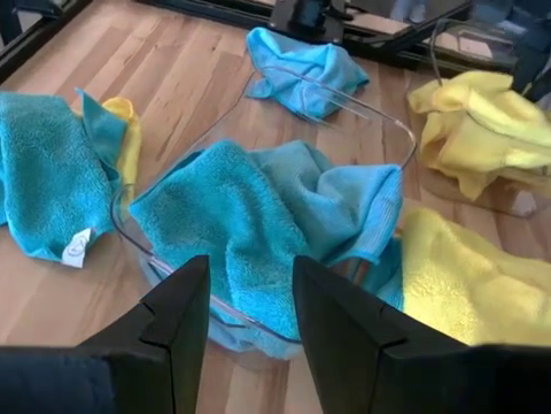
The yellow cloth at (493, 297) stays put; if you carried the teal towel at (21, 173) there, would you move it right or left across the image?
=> right
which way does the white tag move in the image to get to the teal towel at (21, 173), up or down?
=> up
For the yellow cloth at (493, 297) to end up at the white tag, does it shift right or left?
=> left
